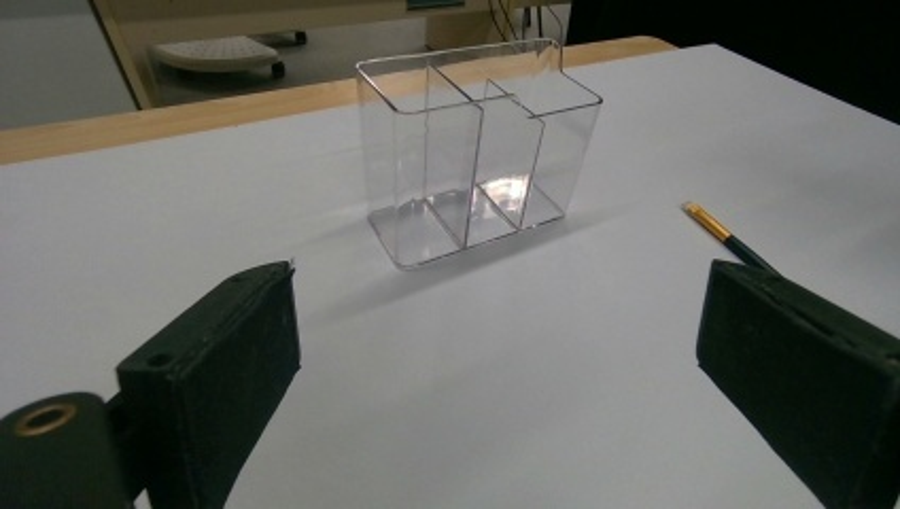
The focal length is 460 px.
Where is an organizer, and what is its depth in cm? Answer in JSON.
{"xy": [478, 117], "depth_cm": 22.1}
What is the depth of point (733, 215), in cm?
33.5
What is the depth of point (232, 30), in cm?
123.6
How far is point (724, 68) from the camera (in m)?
0.545
